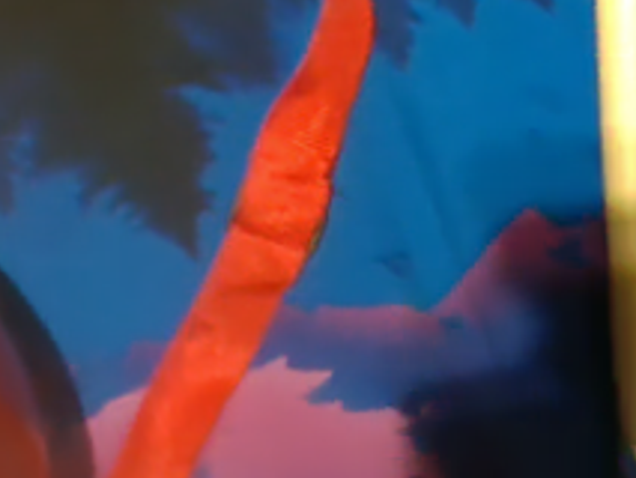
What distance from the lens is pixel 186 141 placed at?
0.421 metres

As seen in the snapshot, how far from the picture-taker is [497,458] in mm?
432

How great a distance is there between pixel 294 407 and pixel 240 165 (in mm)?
79

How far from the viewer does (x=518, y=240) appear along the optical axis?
16.54 inches

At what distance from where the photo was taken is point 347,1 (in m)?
0.404

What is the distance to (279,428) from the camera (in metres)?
0.434

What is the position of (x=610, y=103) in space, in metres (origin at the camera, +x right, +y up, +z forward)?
(0.091, 0.042, 0.411)

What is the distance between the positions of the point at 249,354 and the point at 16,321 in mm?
73

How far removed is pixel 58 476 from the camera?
1.444ft

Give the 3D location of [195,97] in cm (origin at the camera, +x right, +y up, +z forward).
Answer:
(-3.7, 4.4, 41.9)

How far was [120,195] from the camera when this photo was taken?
425 mm

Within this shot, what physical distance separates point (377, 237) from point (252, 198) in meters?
0.041

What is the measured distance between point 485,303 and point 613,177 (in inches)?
2.22

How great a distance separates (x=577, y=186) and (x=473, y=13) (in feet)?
0.207

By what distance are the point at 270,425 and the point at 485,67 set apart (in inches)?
5.19

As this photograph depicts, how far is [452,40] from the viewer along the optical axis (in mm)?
411

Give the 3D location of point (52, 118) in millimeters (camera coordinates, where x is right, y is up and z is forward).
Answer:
(-81, 37, 423)

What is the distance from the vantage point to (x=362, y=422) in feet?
1.419
